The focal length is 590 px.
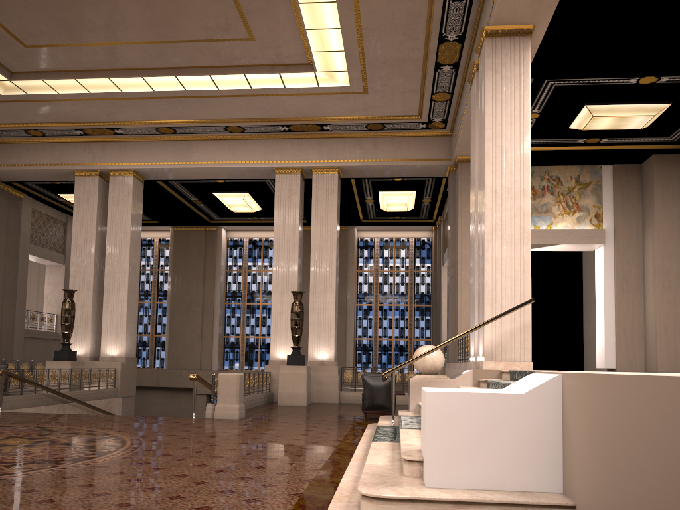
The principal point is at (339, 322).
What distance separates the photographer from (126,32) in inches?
453

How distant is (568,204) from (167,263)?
1561 cm

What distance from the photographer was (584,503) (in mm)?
3538

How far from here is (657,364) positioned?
1413 centimetres

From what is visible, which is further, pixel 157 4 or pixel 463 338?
pixel 463 338

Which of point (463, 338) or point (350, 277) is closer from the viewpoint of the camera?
point (463, 338)

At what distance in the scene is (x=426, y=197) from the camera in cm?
1909

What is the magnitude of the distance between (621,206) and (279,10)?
9.87m

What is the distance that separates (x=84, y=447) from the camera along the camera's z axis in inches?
261

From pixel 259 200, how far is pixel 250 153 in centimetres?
396

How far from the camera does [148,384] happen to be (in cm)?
2262

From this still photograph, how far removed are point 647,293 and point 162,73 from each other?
41.8ft

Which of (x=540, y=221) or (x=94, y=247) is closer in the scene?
(x=540, y=221)

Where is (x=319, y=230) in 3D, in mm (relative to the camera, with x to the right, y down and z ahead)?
(-566, -2493, 15842)

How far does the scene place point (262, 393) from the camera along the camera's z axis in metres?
14.5

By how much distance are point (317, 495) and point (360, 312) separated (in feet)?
61.1

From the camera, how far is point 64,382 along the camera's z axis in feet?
47.7

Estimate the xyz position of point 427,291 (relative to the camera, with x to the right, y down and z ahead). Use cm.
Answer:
(340, -118, 2278)

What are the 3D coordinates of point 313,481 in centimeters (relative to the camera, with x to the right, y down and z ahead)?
(-23, 135, 494)

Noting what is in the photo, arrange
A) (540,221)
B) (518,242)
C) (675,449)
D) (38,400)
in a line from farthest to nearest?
(540,221) → (38,400) → (518,242) → (675,449)

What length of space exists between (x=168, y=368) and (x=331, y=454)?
1768 centimetres

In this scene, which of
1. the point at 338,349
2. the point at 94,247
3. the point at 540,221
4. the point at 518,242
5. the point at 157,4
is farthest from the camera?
the point at 338,349

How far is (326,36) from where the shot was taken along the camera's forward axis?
37.0ft
